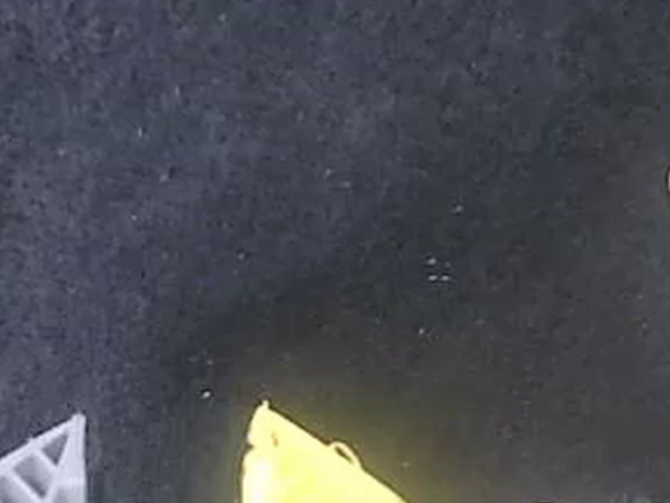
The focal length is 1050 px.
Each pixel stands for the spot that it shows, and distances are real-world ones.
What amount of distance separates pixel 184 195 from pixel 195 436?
0.103ft

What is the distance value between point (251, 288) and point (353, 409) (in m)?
0.021

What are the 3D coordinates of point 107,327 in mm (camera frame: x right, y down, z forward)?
(-29, 10, 130)

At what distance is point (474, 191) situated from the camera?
0.439 feet

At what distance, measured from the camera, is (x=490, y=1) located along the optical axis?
0.130m

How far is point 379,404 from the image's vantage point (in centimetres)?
13.7

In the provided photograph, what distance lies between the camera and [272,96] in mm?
128

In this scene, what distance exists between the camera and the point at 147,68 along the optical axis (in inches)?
4.93

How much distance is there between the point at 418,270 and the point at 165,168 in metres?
0.034

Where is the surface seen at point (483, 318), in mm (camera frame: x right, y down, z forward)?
(19, 9, 137)

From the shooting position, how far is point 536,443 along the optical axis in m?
0.141

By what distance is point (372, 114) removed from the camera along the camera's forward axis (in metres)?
0.130

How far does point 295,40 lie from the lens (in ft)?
0.418

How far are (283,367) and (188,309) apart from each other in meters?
0.014

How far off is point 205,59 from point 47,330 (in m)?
0.039

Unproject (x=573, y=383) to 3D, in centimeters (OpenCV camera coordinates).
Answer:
(3.1, 1.7, 14.0)

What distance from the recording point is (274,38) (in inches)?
5.00

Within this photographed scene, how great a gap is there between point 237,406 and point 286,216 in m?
0.025
